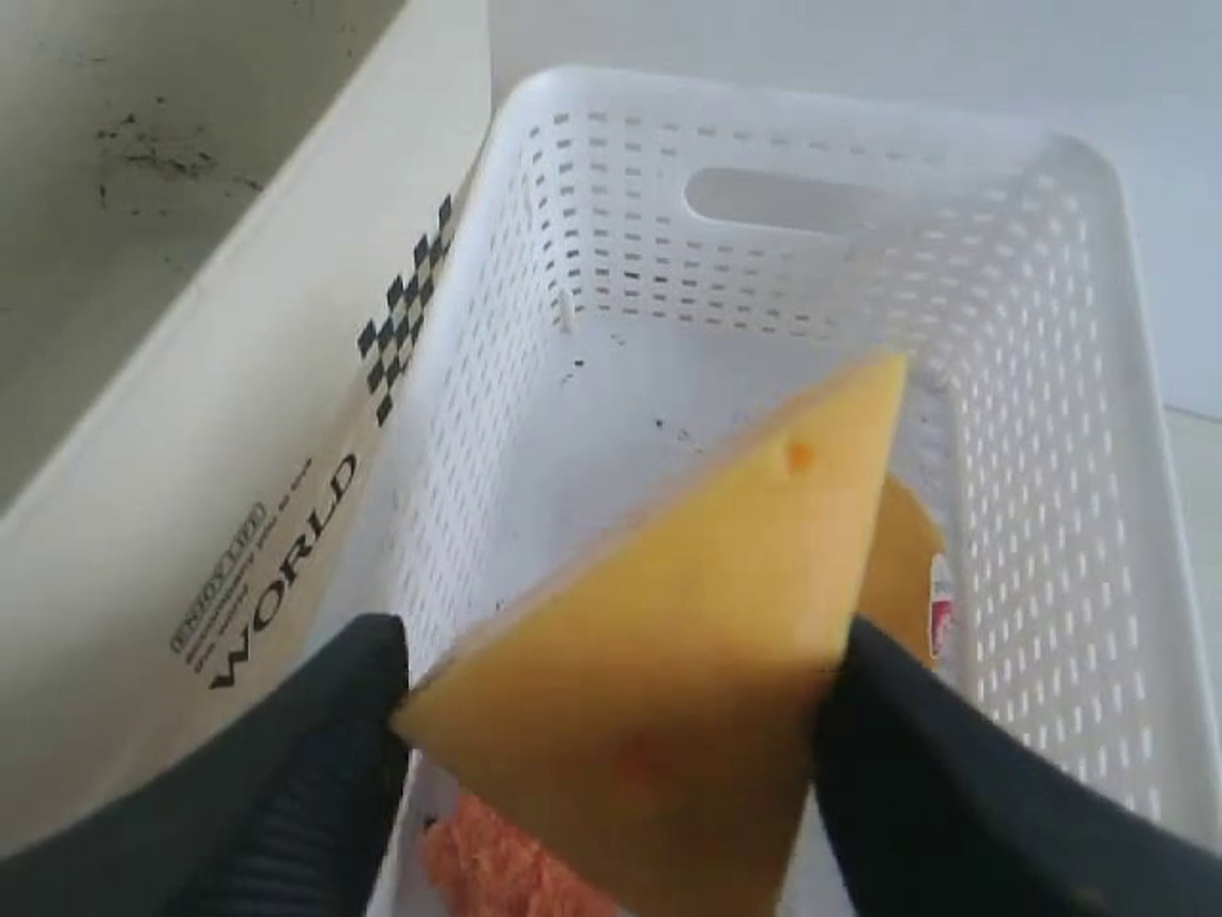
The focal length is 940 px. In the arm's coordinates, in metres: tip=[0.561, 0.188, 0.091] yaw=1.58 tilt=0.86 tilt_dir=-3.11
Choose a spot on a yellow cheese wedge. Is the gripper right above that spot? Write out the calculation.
Yellow cheese wedge: at (688, 648)
Going straight down, the gripper lands at: (619, 685)
Error right in the picture ≈ 0.008 m
Error up in the picture ≈ -0.001 m
Picture right, in the arm's axes = (cos(yaw), sin(yaw)) = (cos(1.58), sin(1.58)) = (-0.009, 1.000)
Picture up, in the arm's axes = (-sin(yaw), cos(yaw)) = (-1.000, -0.009)
Move = error right × picture right + error up × picture up = 0.008 × (-0.009, 1.000) + (-0.001) × (-1.000, -0.009) = (0.001, 0.008) m
Goal = tip + move = (0.561, 0.188) + (0.001, 0.008) = (0.562, 0.196) m
Distance to move = √(0.001² + 0.008²) = 0.008 m
Lined up (within 0.02 m)? 0.008 < 0.02, so yes
